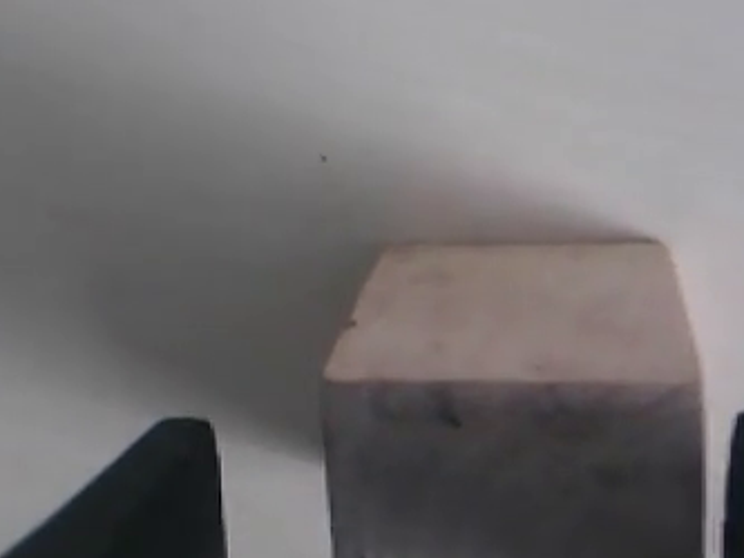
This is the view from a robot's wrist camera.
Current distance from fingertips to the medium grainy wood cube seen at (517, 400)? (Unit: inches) Roughly 0.6 in
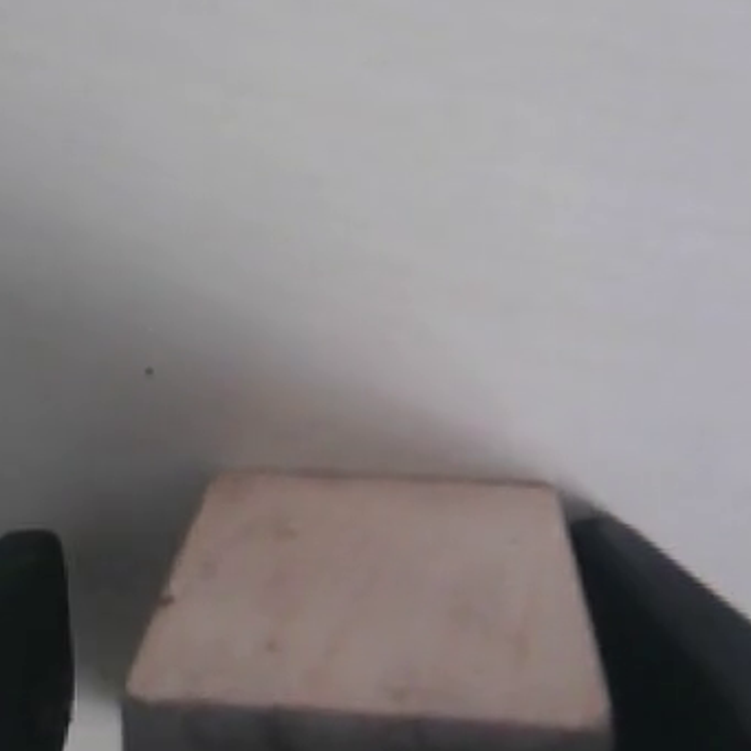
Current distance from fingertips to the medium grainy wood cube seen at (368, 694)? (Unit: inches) Roughly 1.3 in
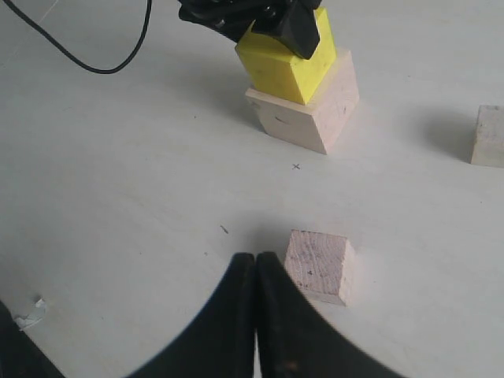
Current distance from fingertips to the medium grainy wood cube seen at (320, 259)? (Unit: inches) Roughly 8.5 in
